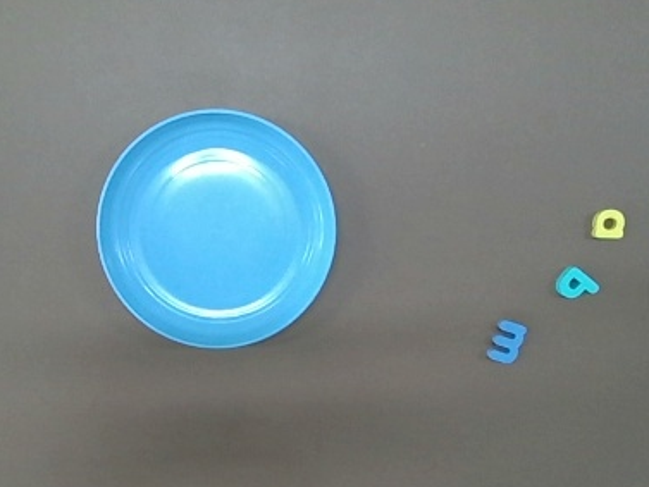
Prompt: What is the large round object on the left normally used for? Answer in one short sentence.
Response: It is normally used for serving or holding food.

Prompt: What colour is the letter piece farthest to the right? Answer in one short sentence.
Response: It is yellow.

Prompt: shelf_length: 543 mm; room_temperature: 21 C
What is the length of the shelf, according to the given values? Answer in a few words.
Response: 543 mm

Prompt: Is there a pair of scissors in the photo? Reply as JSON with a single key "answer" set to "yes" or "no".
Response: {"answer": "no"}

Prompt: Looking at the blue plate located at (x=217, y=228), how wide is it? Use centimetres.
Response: 19.7

